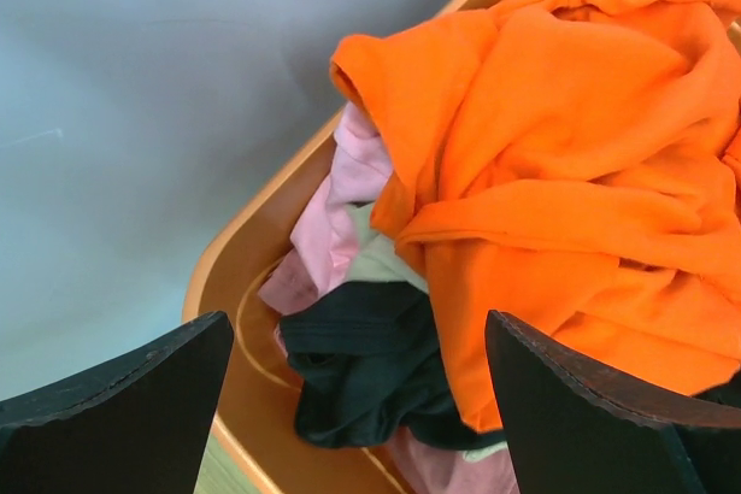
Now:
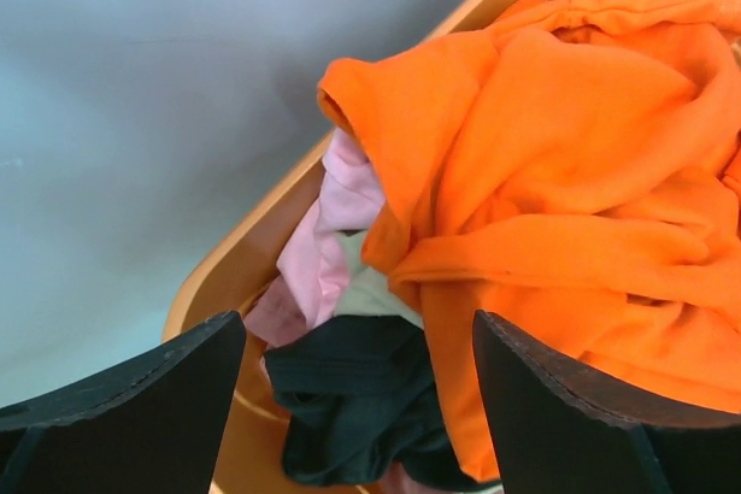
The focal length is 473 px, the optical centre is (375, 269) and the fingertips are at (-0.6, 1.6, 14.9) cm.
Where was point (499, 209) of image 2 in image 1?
[498, 176]
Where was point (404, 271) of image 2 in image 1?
[409, 233]
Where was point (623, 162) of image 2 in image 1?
[617, 132]
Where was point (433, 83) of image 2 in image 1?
[437, 58]
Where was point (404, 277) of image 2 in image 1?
[409, 239]
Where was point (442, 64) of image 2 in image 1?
[446, 40]
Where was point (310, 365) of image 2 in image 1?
[322, 327]
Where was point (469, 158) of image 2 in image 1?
[470, 128]
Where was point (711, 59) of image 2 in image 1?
[704, 36]
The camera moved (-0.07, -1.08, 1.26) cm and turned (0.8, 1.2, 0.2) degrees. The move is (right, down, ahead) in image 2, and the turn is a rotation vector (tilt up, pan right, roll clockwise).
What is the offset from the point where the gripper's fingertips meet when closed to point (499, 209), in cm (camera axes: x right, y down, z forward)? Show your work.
Same point in image 1: (498, 176)
Lens distortion: small
With the camera's turn undone = (498, 176) rotated by (-0.8, -1.2, -0.2) degrees = (487, 183)
Disparity in y = 183 - 209 = -26 px
Pixels from centre = 183 - 269 = -86 px
Depth = (focal length · move down - pixels from centre · move ahead) / disparity = (473 · (-1.08) - (-86) · 1.26) / (-26) = (-510.84 - (-108.36)) / (-26) = -402.48 / (-26) = 15.5 cm
Right of the camera = (x - centre x) · depth / focal length = (499 - 375) · 15.5 / 473 = 4.1 cm
Down from the camera = (y - centre y) · depth / focal length = (209 - 269) · 15.5 / 473 = -2.0 cm
Offset = (right, down, depth) - fingertips = (4.1, -2.0, 15.5) - (-0.6, 1.6, 14.9) = (4.7, -3.6, 0.6) cm
Between the fingers? no
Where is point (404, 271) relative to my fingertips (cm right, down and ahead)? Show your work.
Same point in image 1: (409, 233)
Lens distortion: small
With the camera's turn undone = (409, 233) rotated by (-0.8, -1.2, -0.2) degrees = (399, 240)
Disparity in y = 240 - 271 = -31 px
Pixels from centre = 240 - 269 = -29 px
Depth = (focal length · move down - pixels from centre · move ahead) / disparity = (473 · (-1.08) - (-29) · 1.26) / (-31) = (-510.84 - (-36.54)) / (-31) = -474.3 / (-31) = 15.3 cm
Right of the camera = (x - centre x) · depth / focal length = (404 - 375) · 15.3 / 473 = 0.9 cm
Down from the camera = (y - centre y) · depth / focal length = (271 - 269) · 15.3 / 473 = 0.1 cm
Offset = (right, down, depth) - fingertips = (0.9, 0.1, 15.3) - (-0.6, 1.6, 14.9) = (1.5, -1.5, 0.4) cm
Between the fingers? maybe
